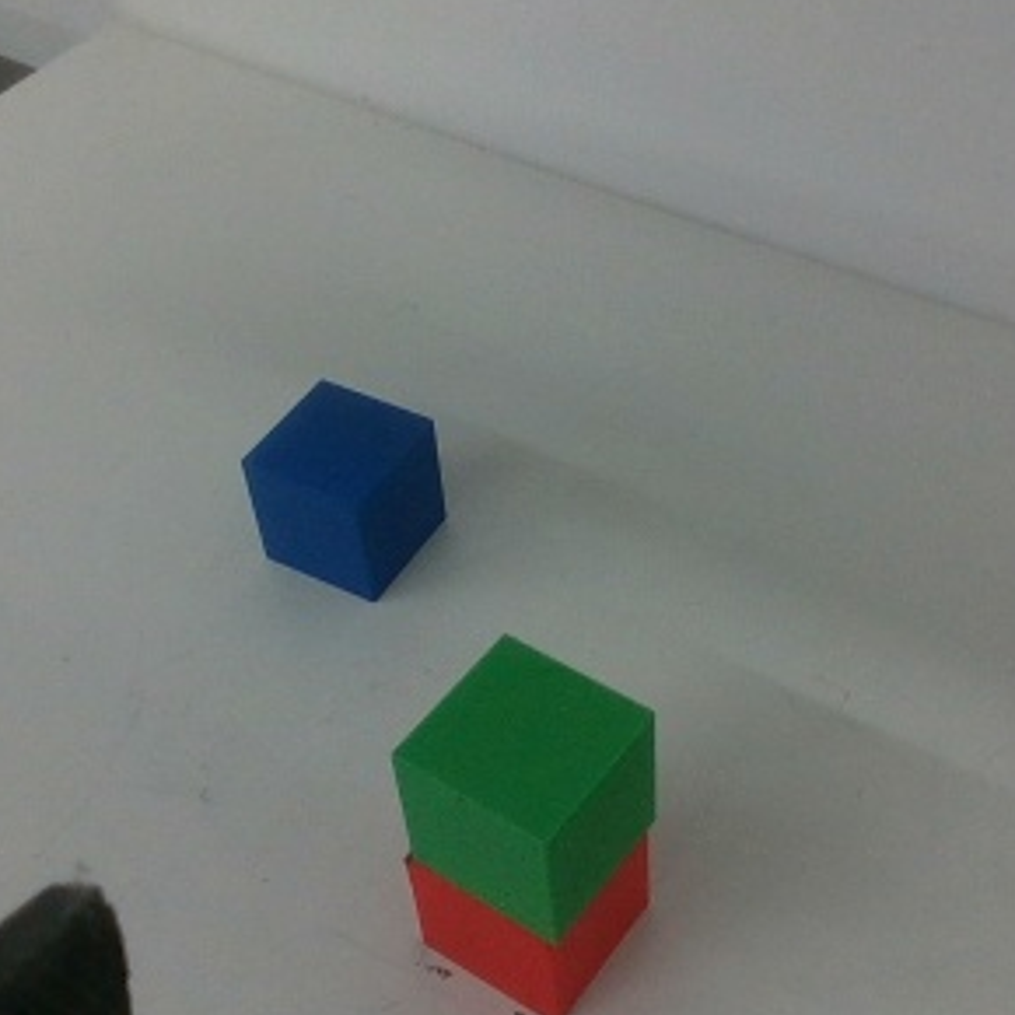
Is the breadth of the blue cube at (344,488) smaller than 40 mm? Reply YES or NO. NO
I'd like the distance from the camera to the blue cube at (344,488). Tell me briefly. The blue cube at (344,488) is at a depth of 21.2 in.
